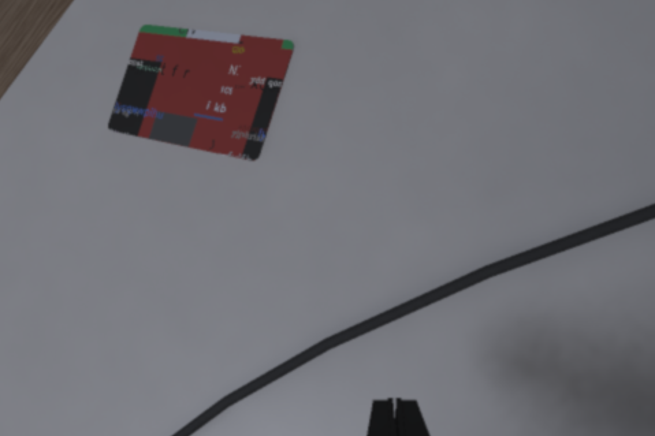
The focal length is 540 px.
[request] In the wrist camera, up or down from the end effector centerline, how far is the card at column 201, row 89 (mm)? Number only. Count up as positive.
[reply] 62
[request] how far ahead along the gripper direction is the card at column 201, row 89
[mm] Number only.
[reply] 140
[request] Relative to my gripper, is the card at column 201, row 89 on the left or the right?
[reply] left
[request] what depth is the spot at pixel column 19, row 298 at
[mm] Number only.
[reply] 259
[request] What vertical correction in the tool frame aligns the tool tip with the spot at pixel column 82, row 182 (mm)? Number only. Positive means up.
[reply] 20
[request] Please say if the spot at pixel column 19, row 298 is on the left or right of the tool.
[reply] left
